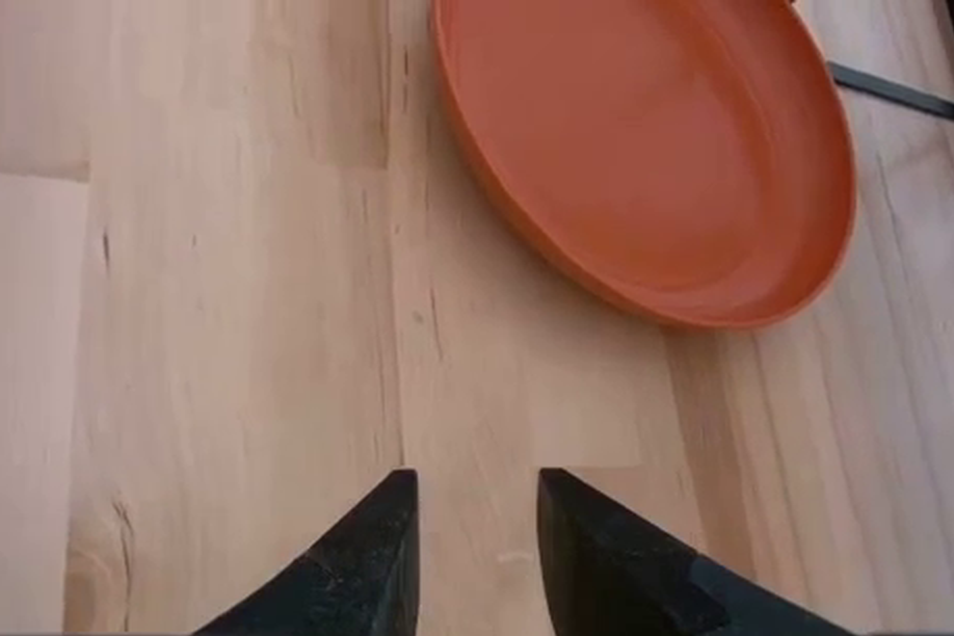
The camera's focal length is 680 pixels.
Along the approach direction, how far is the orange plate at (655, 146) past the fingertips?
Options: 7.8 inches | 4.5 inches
7.8 inches
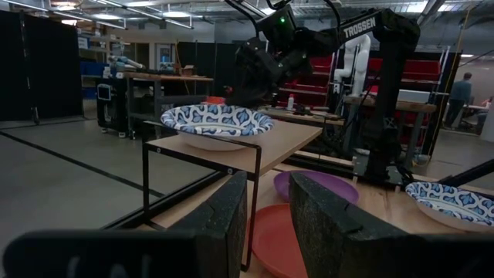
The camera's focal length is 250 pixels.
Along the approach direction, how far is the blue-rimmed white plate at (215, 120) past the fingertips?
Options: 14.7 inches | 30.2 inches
14.7 inches
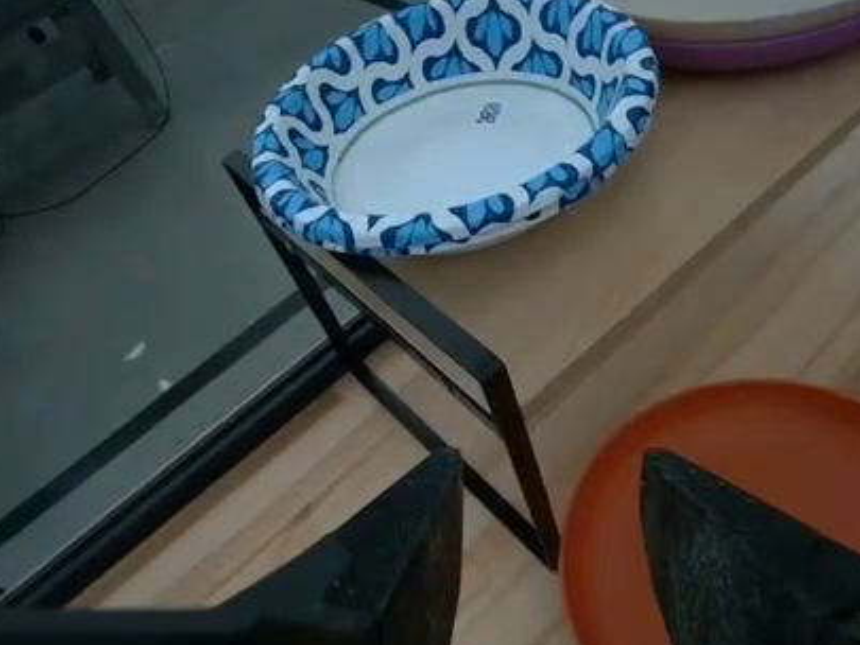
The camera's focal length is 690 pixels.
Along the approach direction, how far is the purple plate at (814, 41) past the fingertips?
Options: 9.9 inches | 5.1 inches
9.9 inches
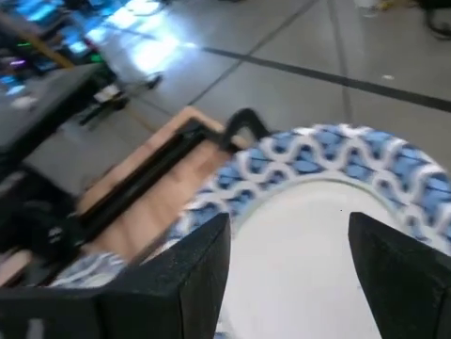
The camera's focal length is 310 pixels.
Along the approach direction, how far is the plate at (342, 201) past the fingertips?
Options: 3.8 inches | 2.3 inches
3.8 inches
